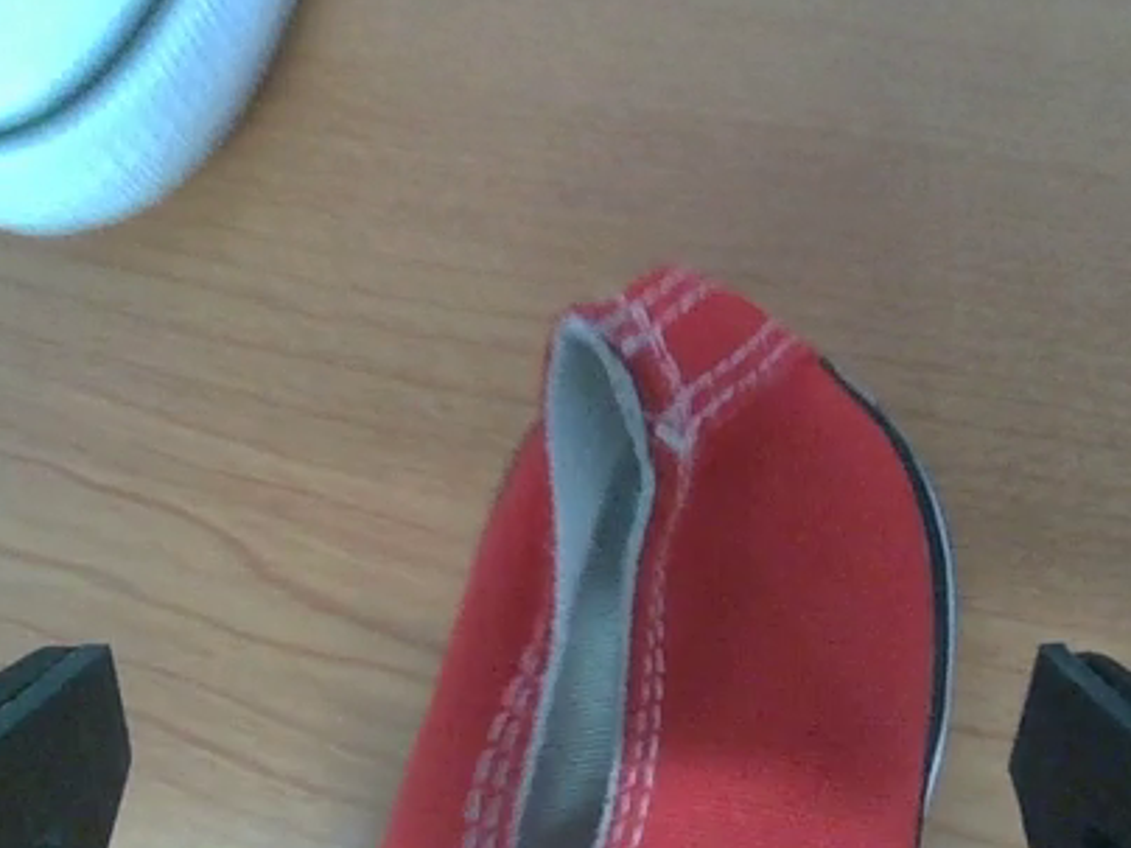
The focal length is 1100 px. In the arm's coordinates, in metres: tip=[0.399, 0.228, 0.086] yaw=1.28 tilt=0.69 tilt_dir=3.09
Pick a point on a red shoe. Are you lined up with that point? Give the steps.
Red shoe: pixel (681, 743)
Spot straight below the gripper: (622, 677)
Offset right in the picture ≈ 0.005 m
Offset up in the picture ≈ -0.008 m
Picture right, in the arm's axes = (cos(yaw), sin(yaw)) = (cos(1.28), sin(1.28)) = (0.287, 0.958)
Picture up, in the arm's axes = (-sin(yaw), cos(yaw)) = (-0.958, 0.287)
Move = offset right × picture right + offset up × picture up = 0.005 × (0.287, 0.958) + (-0.008) × (-0.958, 0.287) = (0.009, 0.002) m
Target = tip + move = (0.399, 0.228) + (0.009, 0.002) = (0.408, 0.230) m
Distance to move = √(0.009² + 0.002²) = 0.009 m
Lined up (within 0.02 m)? 0.009 < 0.02, so yes
